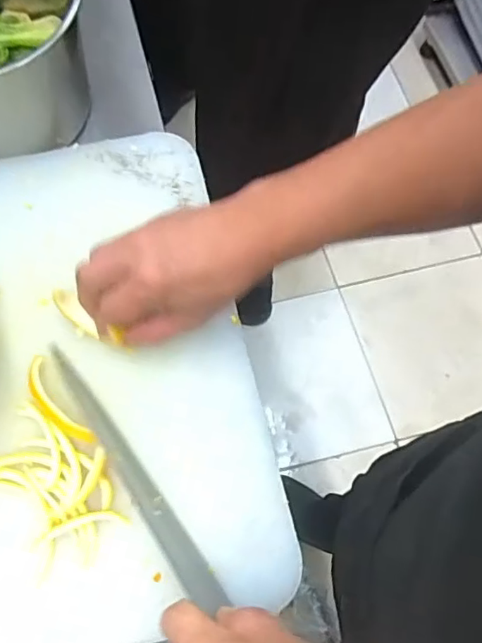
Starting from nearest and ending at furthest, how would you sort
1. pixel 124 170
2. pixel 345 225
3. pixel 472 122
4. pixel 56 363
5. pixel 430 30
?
pixel 472 122 → pixel 345 225 → pixel 56 363 → pixel 124 170 → pixel 430 30

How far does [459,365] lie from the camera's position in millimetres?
1378

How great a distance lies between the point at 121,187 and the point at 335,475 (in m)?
0.955

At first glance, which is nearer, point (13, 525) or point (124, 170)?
point (13, 525)

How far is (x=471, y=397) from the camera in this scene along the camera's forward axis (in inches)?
53.71

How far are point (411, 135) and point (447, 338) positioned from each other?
113.7 cm

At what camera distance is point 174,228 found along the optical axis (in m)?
0.352

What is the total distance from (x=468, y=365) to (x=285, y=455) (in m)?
0.509

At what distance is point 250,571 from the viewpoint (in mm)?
357

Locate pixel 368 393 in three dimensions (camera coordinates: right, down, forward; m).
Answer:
(0.301, 0.172, 1.329)

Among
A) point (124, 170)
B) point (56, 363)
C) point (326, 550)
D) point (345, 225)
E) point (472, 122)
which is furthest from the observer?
point (326, 550)

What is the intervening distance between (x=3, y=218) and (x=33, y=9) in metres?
0.214

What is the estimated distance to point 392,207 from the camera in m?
0.345

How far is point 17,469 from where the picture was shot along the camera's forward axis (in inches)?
14.24

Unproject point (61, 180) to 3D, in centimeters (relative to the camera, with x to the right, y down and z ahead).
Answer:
(-14.9, -11.7, 45.0)

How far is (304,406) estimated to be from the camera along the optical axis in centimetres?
129.6

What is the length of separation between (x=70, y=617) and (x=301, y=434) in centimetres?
95.9

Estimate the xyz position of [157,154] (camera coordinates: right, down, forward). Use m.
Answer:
(-0.071, -0.140, 0.466)

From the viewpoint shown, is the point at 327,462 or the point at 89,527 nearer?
the point at 89,527

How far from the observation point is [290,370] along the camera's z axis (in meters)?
1.313

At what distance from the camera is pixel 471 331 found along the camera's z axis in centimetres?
139.2

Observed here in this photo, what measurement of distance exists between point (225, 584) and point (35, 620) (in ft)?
0.420

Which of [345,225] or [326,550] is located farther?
[326,550]
